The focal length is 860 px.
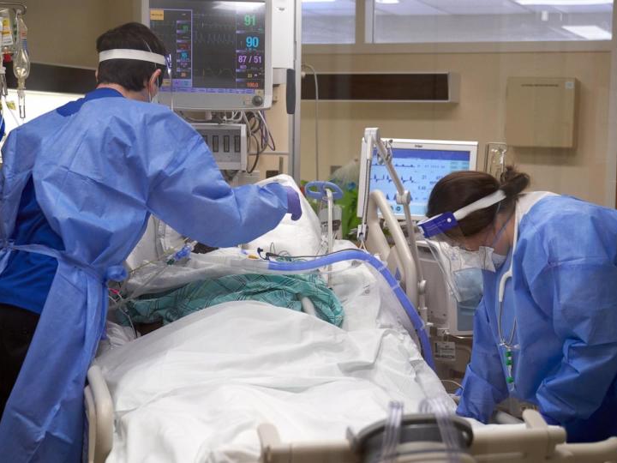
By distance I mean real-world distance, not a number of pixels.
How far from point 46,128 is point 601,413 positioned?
5.40 feet

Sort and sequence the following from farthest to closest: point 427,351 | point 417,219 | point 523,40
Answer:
point 523,40, point 417,219, point 427,351

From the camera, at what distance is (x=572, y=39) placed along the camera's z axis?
4.61 metres

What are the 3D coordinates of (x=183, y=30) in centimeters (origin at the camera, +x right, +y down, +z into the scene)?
(-53, -85, 368)

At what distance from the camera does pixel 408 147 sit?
13.0 feet

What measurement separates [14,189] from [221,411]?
99cm

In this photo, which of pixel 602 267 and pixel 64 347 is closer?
pixel 602 267

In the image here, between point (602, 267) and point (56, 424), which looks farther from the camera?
point (56, 424)

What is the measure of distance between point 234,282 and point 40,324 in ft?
2.03

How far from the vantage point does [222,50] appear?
12.1 ft

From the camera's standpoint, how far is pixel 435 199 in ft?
6.91

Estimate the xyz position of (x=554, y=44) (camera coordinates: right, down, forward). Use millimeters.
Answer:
(1345, -1023, 4689)

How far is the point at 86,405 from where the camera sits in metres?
2.24

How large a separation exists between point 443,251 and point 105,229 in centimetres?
127

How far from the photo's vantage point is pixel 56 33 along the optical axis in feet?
16.4

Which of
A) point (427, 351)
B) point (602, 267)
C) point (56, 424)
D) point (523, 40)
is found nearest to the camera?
point (602, 267)

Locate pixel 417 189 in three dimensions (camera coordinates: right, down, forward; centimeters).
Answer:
(50, -19, 395)

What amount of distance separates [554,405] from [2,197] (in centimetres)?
161

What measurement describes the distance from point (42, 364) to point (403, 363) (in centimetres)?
94

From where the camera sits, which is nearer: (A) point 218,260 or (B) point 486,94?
(A) point 218,260

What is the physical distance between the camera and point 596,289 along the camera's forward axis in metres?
1.79

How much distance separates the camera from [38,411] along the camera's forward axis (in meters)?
2.23

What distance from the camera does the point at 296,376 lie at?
204cm
